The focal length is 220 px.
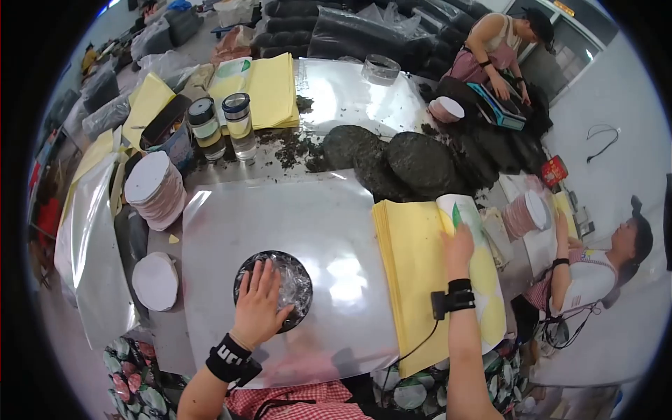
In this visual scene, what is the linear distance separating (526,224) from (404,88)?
800 mm

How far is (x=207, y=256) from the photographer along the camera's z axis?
0.409 m

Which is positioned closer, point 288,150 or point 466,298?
point 466,298

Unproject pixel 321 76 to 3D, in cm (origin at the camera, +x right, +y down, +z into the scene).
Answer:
(-14.2, -61.2, 74.2)

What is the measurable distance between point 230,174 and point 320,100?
41.0 cm

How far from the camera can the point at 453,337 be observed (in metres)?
0.393

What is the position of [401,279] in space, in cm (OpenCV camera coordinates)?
(11.1, 13.6, 49.6)

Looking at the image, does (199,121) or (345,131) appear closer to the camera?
(199,121)

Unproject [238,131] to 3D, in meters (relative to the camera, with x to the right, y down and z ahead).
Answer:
(-0.264, -0.206, 0.402)

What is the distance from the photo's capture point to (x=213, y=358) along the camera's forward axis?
26.4cm

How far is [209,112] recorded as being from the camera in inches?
14.78

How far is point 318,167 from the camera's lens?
58.8cm

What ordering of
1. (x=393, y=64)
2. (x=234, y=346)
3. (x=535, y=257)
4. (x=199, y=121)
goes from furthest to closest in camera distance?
(x=393, y=64), (x=535, y=257), (x=199, y=121), (x=234, y=346)

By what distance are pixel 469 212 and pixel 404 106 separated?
0.505 metres

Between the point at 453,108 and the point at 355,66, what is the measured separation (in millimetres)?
507

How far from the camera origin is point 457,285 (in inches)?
17.78

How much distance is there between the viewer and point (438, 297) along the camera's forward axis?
448 millimetres

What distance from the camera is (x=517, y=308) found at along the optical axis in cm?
124.6

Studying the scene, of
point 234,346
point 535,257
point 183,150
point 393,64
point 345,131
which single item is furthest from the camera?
point 393,64

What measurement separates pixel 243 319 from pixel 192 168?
18.75 inches

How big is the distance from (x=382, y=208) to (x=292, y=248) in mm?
244

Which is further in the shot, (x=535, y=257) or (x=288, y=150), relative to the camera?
(x=535, y=257)

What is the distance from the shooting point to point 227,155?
0.532 meters
